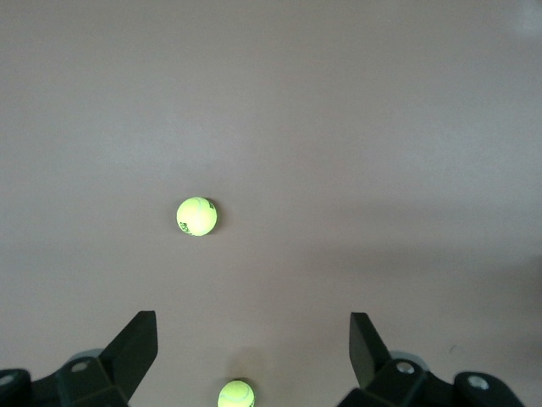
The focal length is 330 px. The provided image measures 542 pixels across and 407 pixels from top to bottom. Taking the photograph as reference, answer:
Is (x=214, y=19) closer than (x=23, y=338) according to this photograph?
Yes

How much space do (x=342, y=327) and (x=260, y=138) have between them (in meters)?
0.389

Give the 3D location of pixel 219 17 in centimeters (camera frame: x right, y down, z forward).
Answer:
(-9.5, -33.4, 57.3)

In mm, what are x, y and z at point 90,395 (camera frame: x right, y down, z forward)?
(-49, 50, 87)

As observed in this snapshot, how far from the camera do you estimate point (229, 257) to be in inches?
24.34

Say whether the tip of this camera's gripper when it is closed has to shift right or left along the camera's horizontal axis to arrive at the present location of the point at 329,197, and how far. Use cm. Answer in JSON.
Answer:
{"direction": "right", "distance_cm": 11.2}

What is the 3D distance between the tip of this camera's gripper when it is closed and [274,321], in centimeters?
49.1

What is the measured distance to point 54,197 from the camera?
0.613 meters

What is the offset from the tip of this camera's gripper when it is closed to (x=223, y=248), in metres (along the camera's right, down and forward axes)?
(-0.083, 0.016, 0.452)

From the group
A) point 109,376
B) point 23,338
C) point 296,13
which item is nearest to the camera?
point 109,376

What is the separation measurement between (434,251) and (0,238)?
0.824 m

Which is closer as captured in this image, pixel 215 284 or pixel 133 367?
pixel 133 367

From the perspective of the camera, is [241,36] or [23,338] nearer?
[241,36]

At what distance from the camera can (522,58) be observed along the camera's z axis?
57.1 cm

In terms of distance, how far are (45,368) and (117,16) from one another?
68.6cm

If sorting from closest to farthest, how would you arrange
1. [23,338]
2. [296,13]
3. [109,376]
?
[109,376] → [296,13] → [23,338]

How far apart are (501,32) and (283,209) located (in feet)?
1.609

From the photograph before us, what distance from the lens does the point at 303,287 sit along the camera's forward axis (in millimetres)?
621

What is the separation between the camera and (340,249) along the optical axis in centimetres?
61.2

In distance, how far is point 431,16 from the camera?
56.6cm

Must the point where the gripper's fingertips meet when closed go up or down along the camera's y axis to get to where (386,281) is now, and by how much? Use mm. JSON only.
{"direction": "down", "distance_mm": 77}

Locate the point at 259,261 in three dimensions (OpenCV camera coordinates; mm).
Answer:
(-26, 102, 618)

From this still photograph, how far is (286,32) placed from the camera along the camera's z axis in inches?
22.59

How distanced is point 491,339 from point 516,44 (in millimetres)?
540

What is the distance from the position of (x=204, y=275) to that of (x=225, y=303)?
0.226ft

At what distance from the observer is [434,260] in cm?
61.1

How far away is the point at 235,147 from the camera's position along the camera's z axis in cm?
59.7
